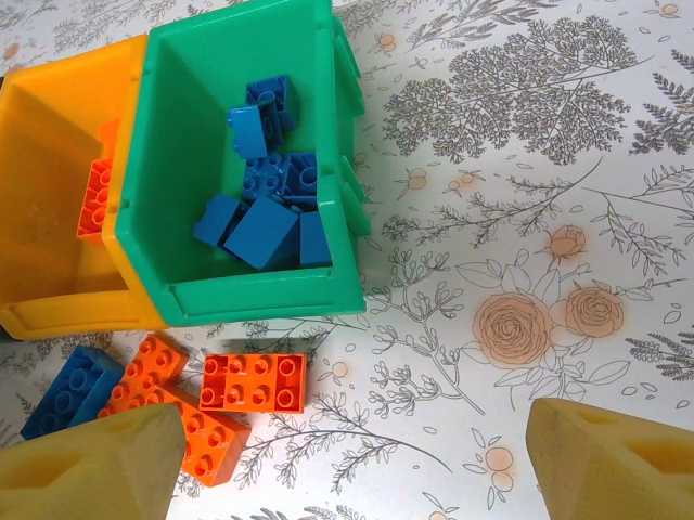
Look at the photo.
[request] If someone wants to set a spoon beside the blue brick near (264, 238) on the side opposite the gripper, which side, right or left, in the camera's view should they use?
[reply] left
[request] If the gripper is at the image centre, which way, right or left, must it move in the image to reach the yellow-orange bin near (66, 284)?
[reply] left
